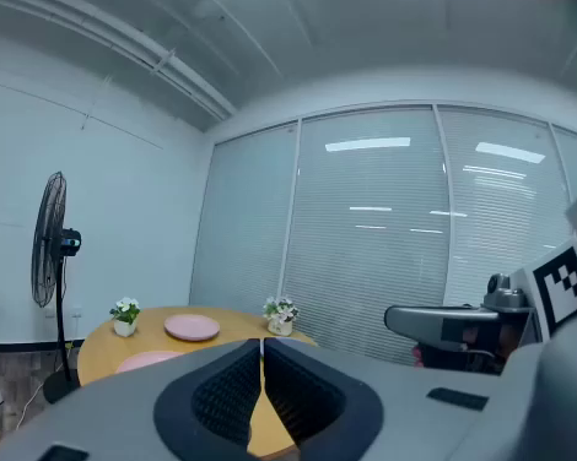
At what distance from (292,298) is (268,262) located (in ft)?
1.139

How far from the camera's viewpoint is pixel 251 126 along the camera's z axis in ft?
6.332

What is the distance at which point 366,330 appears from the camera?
1059 mm

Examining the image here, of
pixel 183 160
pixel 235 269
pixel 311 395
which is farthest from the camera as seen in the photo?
pixel 183 160

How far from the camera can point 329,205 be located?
1358 mm

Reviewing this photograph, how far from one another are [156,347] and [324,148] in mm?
1659

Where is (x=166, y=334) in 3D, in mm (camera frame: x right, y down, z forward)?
(-500, 427, 590)

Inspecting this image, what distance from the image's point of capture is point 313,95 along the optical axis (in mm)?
1689

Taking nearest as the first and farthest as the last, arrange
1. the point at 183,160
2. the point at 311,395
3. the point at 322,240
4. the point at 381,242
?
the point at 311,395, the point at 381,242, the point at 322,240, the point at 183,160

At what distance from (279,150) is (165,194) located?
1.230 metres

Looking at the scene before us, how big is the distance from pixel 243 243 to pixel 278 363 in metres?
1.576

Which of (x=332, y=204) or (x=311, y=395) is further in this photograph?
(x=332, y=204)

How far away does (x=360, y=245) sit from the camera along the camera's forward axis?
121.0cm

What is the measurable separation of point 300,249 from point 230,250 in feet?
2.266

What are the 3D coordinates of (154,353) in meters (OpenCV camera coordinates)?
(-0.406, 0.377, 0.401)

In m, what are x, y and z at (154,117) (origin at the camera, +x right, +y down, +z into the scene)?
(-1.409, -1.304, 1.571)

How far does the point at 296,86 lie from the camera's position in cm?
181.0

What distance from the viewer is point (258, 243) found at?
5.053 ft

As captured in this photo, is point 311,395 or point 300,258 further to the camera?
point 300,258

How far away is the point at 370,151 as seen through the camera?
4.322ft

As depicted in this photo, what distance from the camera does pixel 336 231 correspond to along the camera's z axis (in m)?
1.296

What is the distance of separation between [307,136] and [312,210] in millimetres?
693

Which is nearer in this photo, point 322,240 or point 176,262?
point 322,240
